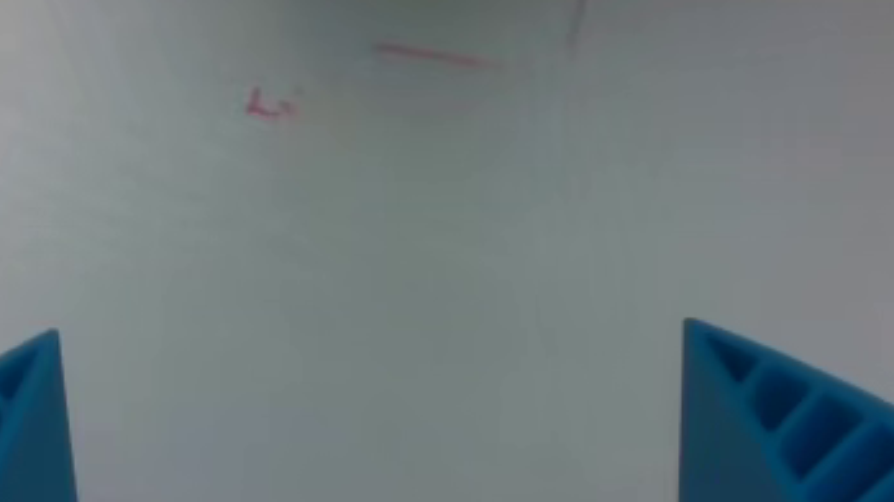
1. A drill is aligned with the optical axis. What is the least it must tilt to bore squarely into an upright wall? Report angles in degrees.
66°.
